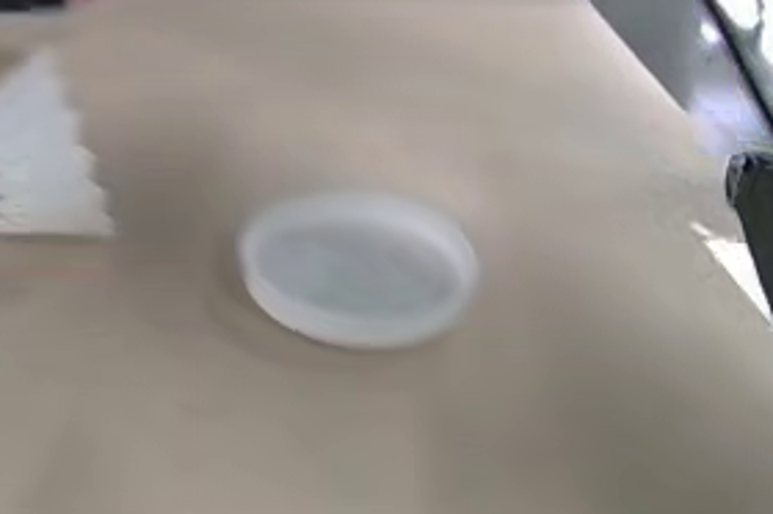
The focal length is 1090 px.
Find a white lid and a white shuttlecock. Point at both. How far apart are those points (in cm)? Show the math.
White lid: at (354, 269), depth ~ 31.9 cm
White shuttlecock: at (15, 136), depth ~ 33.3 cm
Offset in the image plane ~ 11.0 cm
Depth offset = 33.3 - 31.9 = 1.4 cm
Distance = sqrt(offset in the image plane**2 + depth offset**2) = sqrt(11.0**2 + 1.4**2) = 11.1 cm
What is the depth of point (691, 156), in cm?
41.2
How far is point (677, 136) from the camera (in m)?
0.429
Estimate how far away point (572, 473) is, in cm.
24.8
